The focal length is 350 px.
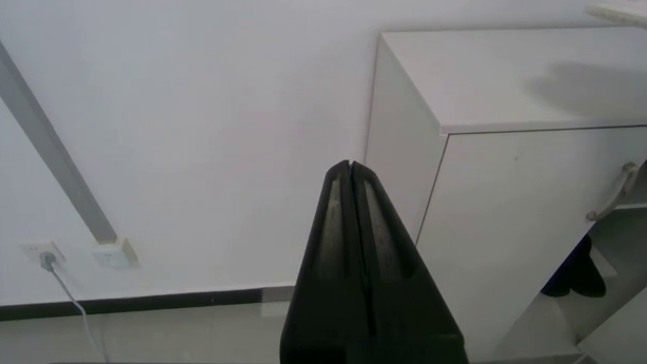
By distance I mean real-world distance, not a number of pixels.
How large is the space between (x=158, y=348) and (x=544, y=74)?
3.270 feet

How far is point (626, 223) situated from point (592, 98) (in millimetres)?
456

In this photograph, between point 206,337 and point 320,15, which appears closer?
point 320,15

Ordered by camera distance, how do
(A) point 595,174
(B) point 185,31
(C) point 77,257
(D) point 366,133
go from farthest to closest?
(C) point 77,257, (D) point 366,133, (B) point 185,31, (A) point 595,174

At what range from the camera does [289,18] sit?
49.0 centimetres

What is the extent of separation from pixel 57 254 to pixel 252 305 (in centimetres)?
48.0

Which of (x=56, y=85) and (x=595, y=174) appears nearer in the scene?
(x=595, y=174)

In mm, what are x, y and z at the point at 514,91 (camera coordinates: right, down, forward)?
(194, -92, 351)

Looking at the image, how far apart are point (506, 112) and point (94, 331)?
1.08 m

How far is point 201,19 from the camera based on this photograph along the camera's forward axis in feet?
1.57

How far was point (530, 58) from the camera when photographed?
0.42 meters

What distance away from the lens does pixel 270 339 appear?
89.9 centimetres

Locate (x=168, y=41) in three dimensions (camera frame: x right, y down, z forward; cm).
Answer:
(-22.2, -20.0, 49.4)

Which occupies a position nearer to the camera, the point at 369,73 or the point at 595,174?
the point at 595,174

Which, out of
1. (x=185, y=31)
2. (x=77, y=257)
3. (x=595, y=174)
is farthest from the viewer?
(x=77, y=257)

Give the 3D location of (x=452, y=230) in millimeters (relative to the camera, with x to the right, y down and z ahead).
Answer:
(147, 55, 393)

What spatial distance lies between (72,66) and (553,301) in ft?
3.58

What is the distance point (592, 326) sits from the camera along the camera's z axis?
0.72m

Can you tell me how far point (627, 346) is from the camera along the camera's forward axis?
0.67 meters

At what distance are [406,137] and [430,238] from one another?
12.1 cm

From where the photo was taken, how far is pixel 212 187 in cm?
68.1

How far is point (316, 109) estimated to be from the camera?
58.8 cm

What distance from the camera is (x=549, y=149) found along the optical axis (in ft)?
1.08
